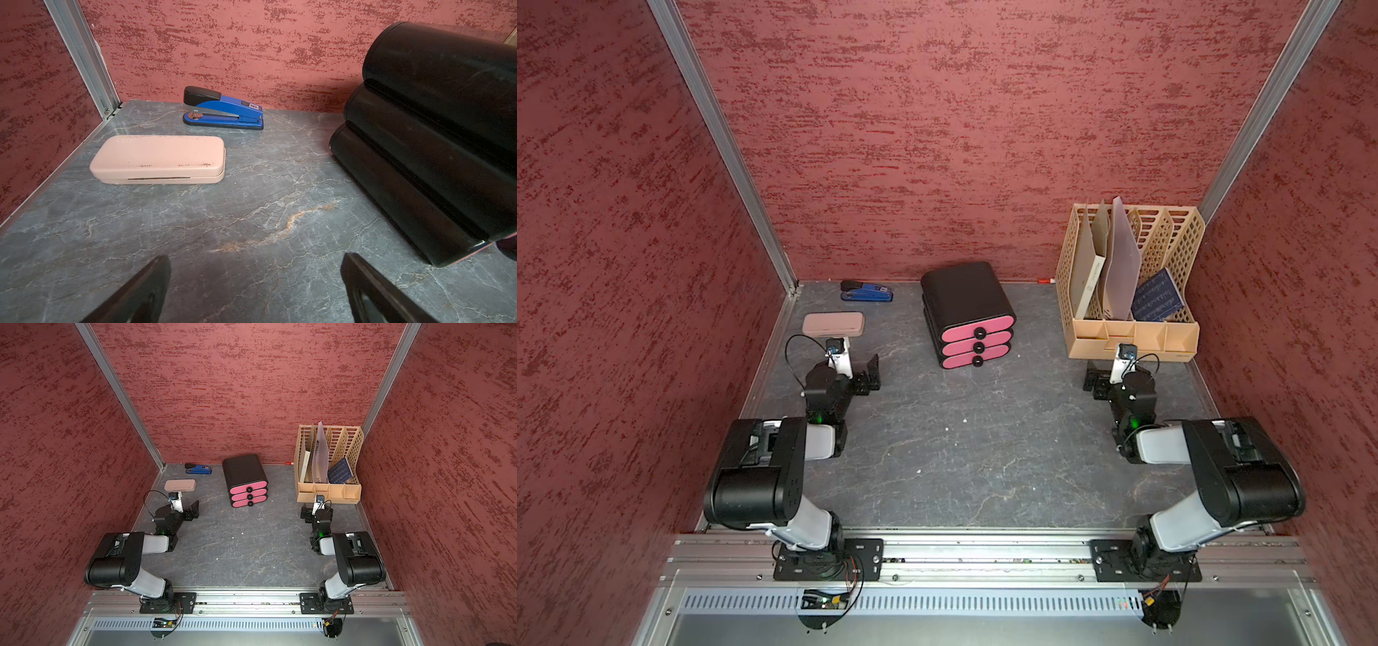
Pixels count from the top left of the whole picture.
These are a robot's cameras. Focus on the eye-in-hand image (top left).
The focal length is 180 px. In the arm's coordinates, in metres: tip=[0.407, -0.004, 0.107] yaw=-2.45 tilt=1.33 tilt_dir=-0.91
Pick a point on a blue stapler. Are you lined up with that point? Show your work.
Blue stapler: at (224, 112)
Where the gripper would land if it went straight down: (245, 312)
Error right in the image ≈ -0.054 m
Error up in the image ≈ 0.280 m
Image right, in the arm's axes = (cos(yaw), sin(yaw)) = (cos(-2.45), sin(-2.45)) = (-0.770, -0.638)
Image up, in the arm's axes = (-sin(yaw), cos(yaw)) = (0.638, -0.770)
Move = error right * image right + error up * image up = -0.054 * (-0.770, -0.638) + 0.280 * (0.638, -0.770) = (0.220, -0.181) m
Target = tip + move = (0.407, -0.004) + (0.220, -0.181) = (0.627, -0.185) m
Length of the move = sqrt(0.220^2 + (-0.181)^2) = 0.285 m
Lined up (within 0.02 m)? 0.285 >= 0.02, so no
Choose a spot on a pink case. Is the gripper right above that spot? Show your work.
Pink case: at (157, 159)
Where the gripper would land if it went straight down: (245, 312)
Error right in the image ≈ -0.123 m
Error up in the image ≈ 0.143 m
Image right, in the arm's axes = (cos(yaw), sin(yaw)) = (cos(-2.45), sin(-2.45)) = (-0.770, -0.638)
Image up, in the arm's axes = (-sin(yaw), cos(yaw)) = (0.638, -0.770)
Move = error right * image right + error up * image up = -0.123 * (-0.770, -0.638) + 0.143 * (0.638, -0.770) = (0.186, -0.032) m
Target = tip + move = (0.407, -0.004) + (0.186, -0.032) = (0.593, -0.036) m
Length of the move = sqrt(0.186^2 + (-0.032)^2) = 0.189 m
Lined up (within 0.02 m)? 0.189 >= 0.02, so no
